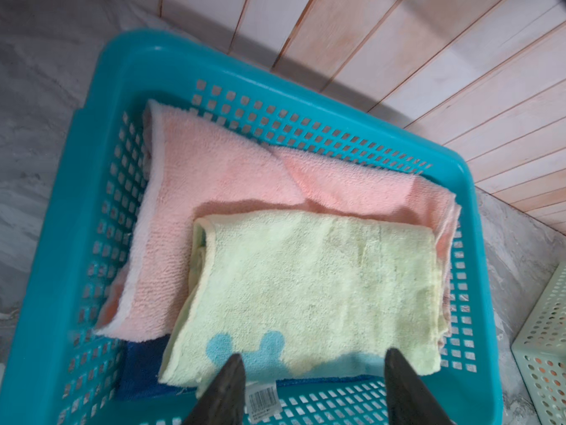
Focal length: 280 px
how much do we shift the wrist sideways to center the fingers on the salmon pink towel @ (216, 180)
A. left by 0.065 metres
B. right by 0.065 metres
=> A. left by 0.065 metres
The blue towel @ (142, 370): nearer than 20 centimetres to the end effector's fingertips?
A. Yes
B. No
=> A. Yes
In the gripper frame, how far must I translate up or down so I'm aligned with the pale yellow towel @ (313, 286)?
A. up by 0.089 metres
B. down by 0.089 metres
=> B. down by 0.089 metres
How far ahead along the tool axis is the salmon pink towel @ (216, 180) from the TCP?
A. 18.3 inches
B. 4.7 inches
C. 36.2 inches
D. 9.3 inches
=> B. 4.7 inches
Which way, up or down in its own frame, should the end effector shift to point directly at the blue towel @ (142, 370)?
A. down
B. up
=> A. down
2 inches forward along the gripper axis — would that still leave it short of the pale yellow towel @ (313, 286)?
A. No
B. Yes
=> B. Yes
